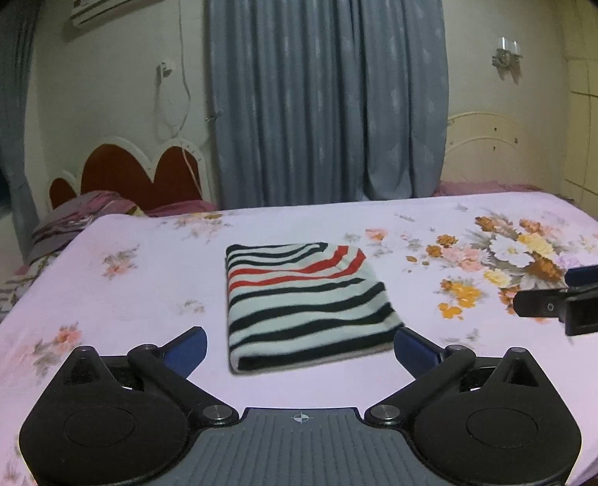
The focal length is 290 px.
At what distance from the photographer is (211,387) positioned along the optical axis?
331 mm

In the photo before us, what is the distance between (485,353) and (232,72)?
1863 mm

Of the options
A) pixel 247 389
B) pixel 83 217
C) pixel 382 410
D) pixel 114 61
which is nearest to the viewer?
pixel 382 410

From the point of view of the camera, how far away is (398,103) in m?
1.58

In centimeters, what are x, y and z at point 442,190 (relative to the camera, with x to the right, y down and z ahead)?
(102.0, -38.5, 183.5)

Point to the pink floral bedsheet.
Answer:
(129,287)

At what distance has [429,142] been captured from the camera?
167.6 centimetres

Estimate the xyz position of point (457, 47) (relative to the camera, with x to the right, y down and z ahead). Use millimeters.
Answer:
(1120, -1417, 1434)

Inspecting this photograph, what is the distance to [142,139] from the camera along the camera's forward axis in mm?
1706

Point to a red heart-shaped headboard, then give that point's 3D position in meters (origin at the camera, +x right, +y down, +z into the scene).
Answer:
(141, 172), at (-1.124, -0.517, 1.774)

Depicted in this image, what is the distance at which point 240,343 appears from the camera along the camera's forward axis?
0.39 m

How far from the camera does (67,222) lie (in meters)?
1.23

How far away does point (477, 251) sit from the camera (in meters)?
0.62

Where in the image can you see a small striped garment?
(305, 302)

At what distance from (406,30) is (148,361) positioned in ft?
6.77

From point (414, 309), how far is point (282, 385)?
0.26 meters

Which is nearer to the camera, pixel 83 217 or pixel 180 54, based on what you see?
pixel 83 217

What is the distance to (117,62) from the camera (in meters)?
1.44

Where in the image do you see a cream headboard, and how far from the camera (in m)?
[485,145], 1.752 m

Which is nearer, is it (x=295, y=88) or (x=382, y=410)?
(x=382, y=410)

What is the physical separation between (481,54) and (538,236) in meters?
1.73
